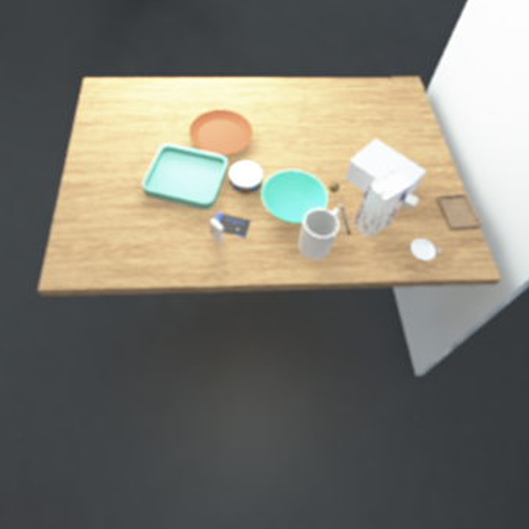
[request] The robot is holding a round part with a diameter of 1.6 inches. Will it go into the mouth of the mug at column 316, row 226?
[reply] Yes.
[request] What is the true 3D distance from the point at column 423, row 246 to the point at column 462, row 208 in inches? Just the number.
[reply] 6.6
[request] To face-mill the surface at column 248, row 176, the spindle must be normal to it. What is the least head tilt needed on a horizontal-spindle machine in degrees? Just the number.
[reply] 89
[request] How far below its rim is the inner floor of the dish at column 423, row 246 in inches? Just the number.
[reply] 0.3
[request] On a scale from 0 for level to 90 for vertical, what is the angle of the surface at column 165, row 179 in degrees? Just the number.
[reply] 0
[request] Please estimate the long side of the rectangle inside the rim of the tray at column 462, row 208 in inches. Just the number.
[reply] 3.5
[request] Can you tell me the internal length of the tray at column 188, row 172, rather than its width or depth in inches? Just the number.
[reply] 6.7
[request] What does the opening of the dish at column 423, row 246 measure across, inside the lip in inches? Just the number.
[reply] 1.9
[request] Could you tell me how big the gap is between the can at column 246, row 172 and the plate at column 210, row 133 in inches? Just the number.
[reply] 1.7
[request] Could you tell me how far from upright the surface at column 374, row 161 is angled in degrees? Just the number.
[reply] 90
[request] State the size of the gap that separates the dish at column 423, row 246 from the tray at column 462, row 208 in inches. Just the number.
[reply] 2.9
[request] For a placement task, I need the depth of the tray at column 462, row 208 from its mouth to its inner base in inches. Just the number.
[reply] 0.5
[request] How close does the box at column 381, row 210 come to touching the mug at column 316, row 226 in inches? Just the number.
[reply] 1.9
